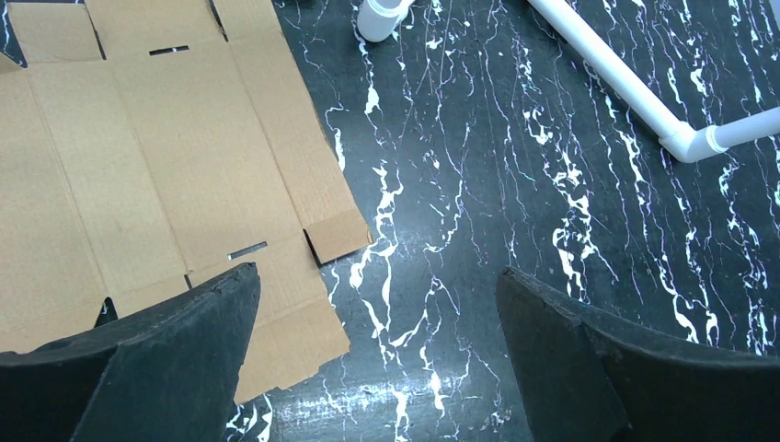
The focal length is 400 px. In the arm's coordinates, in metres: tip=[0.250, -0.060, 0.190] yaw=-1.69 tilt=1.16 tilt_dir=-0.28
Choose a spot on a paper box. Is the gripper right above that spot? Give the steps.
Paper box: pixel (184, 166)
Spot straight below the gripper: (304, 301)
Gap right in the picture ≈ -0.097 m
Gap up in the picture ≈ 0.100 m
Picture right, in the arm's axes = (cos(yaw), sin(yaw)) = (cos(-1.69), sin(-1.69)) = (-0.119, -0.993)
Picture up, in the arm's axes = (-sin(yaw), cos(yaw)) = (0.993, -0.119)
Move = gap right × picture right + gap up × picture up = -0.097 × (-0.119, -0.993) + 0.100 × (0.993, -0.119) = (0.111, 0.084) m
Goal = tip + move = (0.250, -0.060) + (0.111, 0.084) = (0.361, 0.024) m
Distance to move = √(0.111² + 0.084²) = 0.139 m
Lined up (within 0.02 m)? 0.139 ≥ 0.02, so no
